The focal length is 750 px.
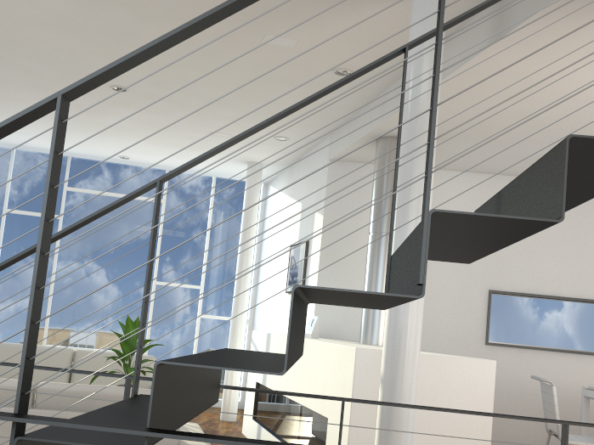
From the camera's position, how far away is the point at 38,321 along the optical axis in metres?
1.45

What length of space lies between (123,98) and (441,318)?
2818mm

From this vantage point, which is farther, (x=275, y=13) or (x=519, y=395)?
(x=519, y=395)

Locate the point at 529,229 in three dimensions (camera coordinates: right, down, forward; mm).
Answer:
(473, 15, 1533)

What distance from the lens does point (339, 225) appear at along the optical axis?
572 centimetres

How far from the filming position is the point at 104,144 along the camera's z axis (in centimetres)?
700

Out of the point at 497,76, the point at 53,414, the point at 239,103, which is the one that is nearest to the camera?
the point at 53,414

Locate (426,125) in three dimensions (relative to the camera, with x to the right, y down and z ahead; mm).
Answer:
(525, -395, 3072)

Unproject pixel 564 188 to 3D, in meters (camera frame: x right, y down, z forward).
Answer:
(0.50, -0.06, 1.42)

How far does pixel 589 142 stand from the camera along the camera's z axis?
4.79ft

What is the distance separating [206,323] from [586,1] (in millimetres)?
5800

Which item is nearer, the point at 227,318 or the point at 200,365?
the point at 200,365

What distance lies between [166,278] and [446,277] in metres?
3.32

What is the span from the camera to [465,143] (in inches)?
193

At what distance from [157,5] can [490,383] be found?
2503mm

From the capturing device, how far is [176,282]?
786 cm

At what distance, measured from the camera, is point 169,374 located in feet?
5.03

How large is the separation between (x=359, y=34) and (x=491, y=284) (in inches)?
100

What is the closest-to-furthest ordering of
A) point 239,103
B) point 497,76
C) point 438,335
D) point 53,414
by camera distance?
point 53,414 → point 497,76 → point 239,103 → point 438,335

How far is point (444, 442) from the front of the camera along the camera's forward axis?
145 inches

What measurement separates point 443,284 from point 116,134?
306 cm

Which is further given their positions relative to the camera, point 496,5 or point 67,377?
point 67,377

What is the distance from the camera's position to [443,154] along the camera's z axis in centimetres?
526
